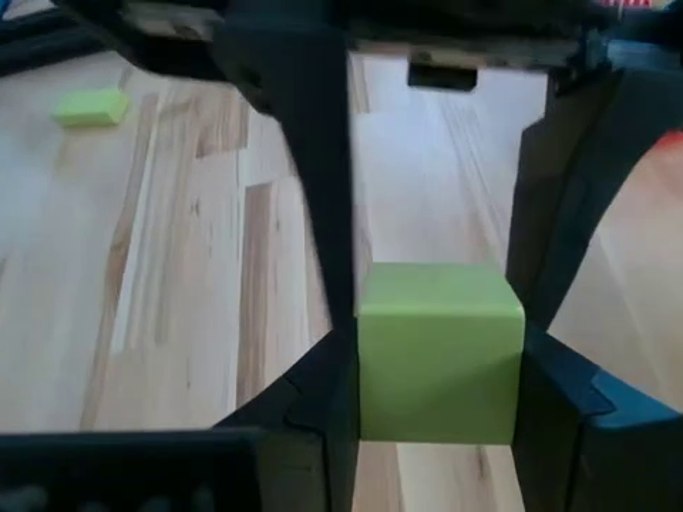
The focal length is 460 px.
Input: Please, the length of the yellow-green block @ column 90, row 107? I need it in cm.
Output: That's around 6.4 centimetres.
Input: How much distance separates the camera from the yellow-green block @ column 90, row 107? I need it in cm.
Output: Looks like 39.7 centimetres.
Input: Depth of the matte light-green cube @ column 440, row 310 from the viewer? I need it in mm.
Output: The camera is 85 millimetres from the matte light-green cube @ column 440, row 310.
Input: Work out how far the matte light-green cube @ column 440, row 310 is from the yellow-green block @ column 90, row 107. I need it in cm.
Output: Best guess: 43.3 centimetres.
